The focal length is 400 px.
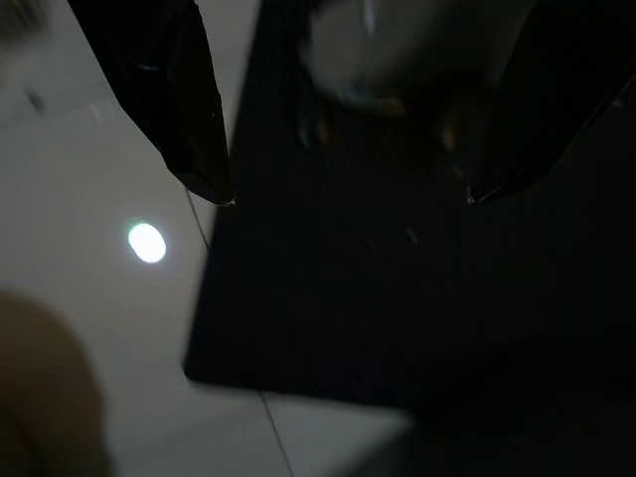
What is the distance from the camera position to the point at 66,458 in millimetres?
782

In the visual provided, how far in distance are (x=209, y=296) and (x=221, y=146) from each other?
1.913ft

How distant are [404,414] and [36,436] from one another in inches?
29.31

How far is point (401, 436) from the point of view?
779 millimetres

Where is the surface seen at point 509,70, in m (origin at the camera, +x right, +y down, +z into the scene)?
(0.044, -0.041, 0.092)

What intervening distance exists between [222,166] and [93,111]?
63.1 cm

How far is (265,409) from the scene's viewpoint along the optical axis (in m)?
0.78

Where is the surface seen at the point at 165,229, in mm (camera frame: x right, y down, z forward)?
(-257, -29, 657)

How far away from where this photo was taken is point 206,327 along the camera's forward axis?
0.67m

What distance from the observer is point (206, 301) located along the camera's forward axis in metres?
0.65

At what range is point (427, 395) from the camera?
846mm

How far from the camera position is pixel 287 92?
626mm

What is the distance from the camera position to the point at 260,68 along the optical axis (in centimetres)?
61.3

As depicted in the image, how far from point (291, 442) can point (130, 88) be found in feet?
2.74

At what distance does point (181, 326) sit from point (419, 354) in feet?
1.55

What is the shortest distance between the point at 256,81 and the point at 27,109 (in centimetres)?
34.6

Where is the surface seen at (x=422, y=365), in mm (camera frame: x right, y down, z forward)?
(214, 247, 824)

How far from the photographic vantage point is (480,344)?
0.84 metres
